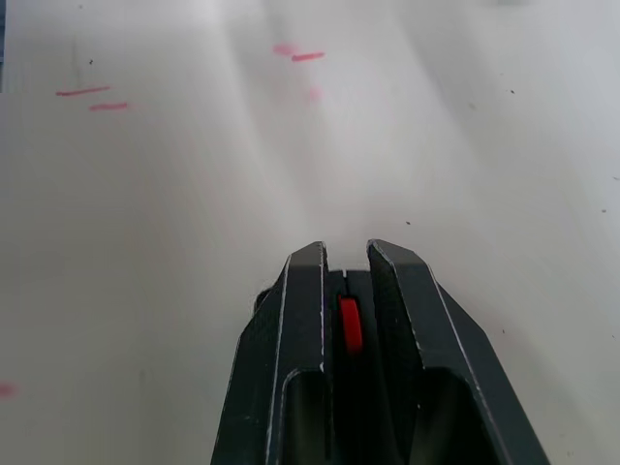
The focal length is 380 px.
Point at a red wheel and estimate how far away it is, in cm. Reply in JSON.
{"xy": [349, 322], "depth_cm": 8.8}
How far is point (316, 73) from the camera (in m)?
0.174
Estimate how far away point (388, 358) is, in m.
0.075
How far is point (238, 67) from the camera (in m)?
0.174
